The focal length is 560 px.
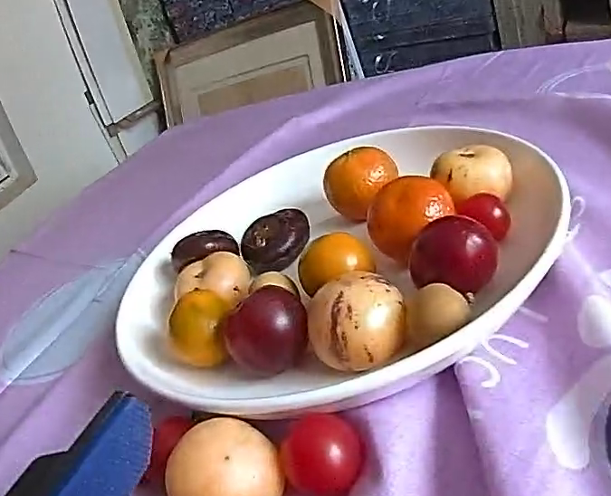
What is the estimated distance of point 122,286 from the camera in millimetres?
421

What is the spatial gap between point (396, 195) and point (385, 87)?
0.384 metres

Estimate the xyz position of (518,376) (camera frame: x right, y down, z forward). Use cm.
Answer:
(8.5, 5.2, 21.0)

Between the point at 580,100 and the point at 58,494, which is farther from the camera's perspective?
the point at 580,100

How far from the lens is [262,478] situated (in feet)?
0.624

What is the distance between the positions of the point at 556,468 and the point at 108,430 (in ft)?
0.469

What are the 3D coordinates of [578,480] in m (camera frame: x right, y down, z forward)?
(0.090, 0.079, 0.159)

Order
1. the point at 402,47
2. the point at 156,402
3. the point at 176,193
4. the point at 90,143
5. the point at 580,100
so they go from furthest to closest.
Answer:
the point at 90,143 → the point at 402,47 → the point at 176,193 → the point at 580,100 → the point at 156,402

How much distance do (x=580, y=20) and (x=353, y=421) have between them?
4.229 ft

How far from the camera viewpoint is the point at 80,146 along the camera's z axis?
1554 millimetres

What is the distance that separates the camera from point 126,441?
10.5 centimetres

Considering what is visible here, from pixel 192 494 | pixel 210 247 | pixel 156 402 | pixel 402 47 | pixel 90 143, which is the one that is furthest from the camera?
pixel 90 143

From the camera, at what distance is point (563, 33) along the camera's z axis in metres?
1.172

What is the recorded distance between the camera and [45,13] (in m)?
1.410

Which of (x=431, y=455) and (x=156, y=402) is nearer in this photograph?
(x=431, y=455)

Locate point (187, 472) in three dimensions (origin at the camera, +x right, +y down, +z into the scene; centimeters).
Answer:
(-4.5, 8.2, 18.9)

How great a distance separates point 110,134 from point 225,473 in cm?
161.9

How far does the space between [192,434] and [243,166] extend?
14.66 inches

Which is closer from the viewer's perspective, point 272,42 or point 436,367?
point 436,367

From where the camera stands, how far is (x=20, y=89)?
138.5 cm

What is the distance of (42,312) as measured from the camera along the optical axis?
450 mm

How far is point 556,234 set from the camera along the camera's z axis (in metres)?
0.219

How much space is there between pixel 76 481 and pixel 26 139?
1.567 meters
